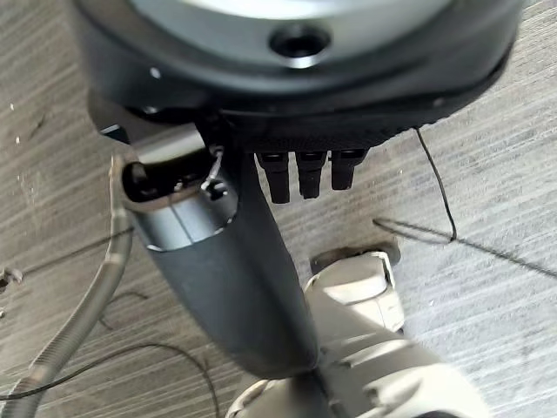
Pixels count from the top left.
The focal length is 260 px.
**Question:** Let me know the depth of the surface at (x=14, y=232). Tell me briefly.
**Answer:** About 0.858 m from the camera.

**Question:** Where along the depth axis is the surface at (x=180, y=201), counting from the camera? Tell me briefly.
**Answer:** Looks like 0.057 m.

**Question:** Quick check: how far is the surface at (x=198, y=287) from the surface at (x=3, y=71)? Tell me briefly.
**Answer:** Around 1.289 m.

